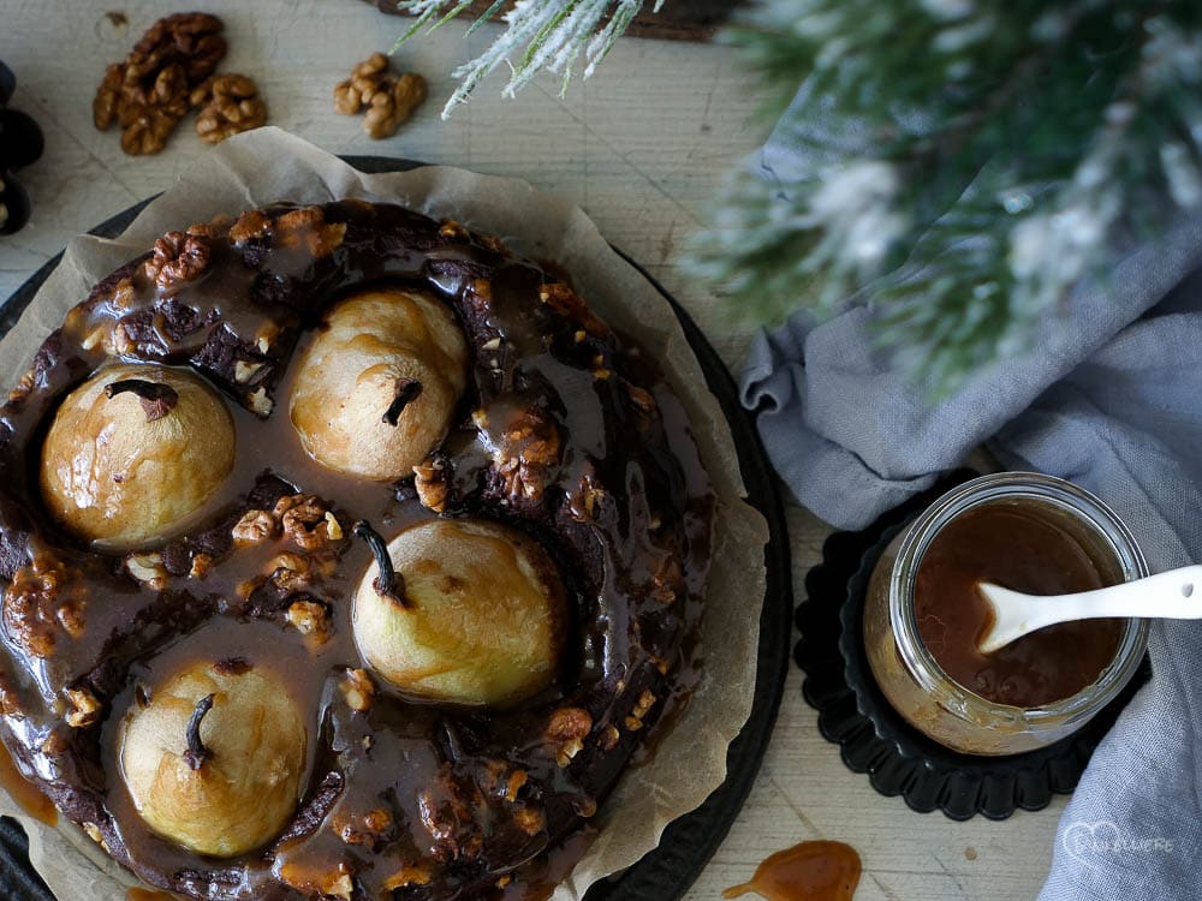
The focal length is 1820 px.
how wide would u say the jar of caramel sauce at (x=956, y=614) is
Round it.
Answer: About 8 cm
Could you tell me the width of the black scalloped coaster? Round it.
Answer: About 10 cm
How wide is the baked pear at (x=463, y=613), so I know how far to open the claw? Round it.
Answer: About 6 cm
